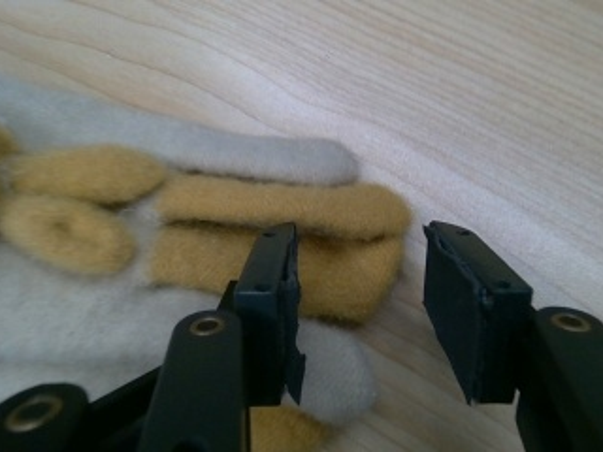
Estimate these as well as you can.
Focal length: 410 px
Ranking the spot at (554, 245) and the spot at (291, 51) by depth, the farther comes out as the spot at (291, 51).
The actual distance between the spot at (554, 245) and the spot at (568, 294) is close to 0.014 m.
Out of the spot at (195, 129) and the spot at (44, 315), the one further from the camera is the spot at (195, 129).
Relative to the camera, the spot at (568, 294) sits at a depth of 0.108 m.
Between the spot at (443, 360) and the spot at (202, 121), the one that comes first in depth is the spot at (443, 360).
